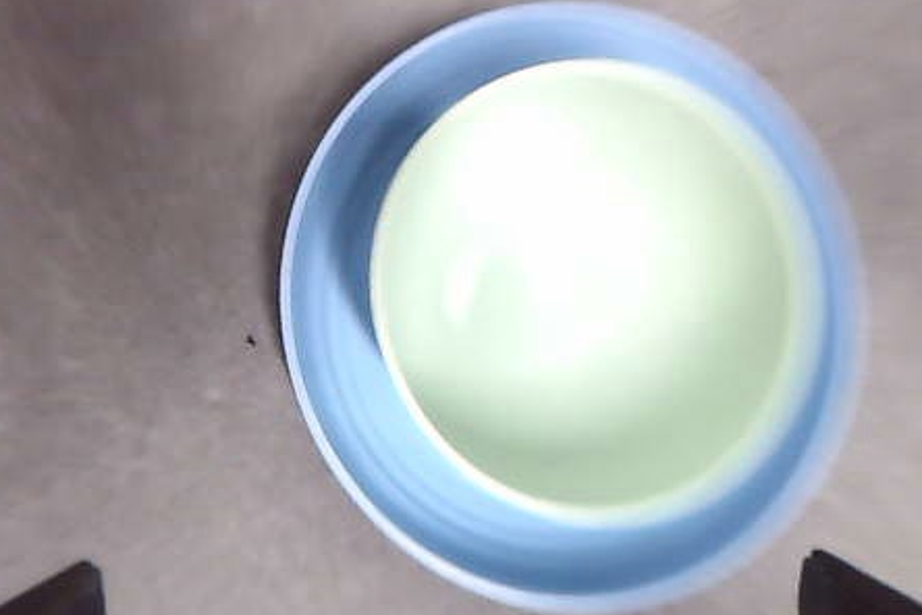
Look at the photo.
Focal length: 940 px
<question>If the blue plate at pixel column 520, row 557 had to go to where the bowl at pixel column 590, row 541 is, what would the move be in the camera's left/right, up/down and forward/back directions?
A. 2.5 centimeters to the left, 0.4 centimeters up, 0.9 centimeters forward
B. 2.5 centimeters to the right, 0.4 centimeters up, 0.9 centimeters forward</question>
<answer>B</answer>
<question>With the gripper camera view in mind, would the blue plate at pixel column 520, row 557 be narrower than 50 centimeters?
A. Yes
B. No</question>
<answer>A</answer>
<question>Is the 8.8 centimeters finger gap too small to fit the bowl at pixel column 590, row 541?
A. Yes
B. No</question>
<answer>A</answer>
